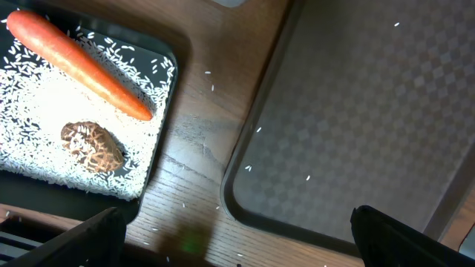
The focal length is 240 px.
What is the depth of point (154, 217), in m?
0.283
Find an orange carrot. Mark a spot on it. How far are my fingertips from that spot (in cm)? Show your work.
Where the fingertips would meet: at (236, 219), depth: about 9.5 cm
Orange carrot: at (40, 36), depth: about 20.6 cm
Forward = object depth - fingertip depth = 20.6 - 9.5 = 11.1 cm
Right of the fingertips: about -17.1 cm
Down from the fingertips: about -11.8 cm
Distance = sqrt(forward^2 + right^2 + down^2) = sqrt(11.1^2 + (-17.1)^2 + (-11.8)^2) = 23.6 cm
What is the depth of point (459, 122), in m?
0.297
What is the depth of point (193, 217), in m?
0.288
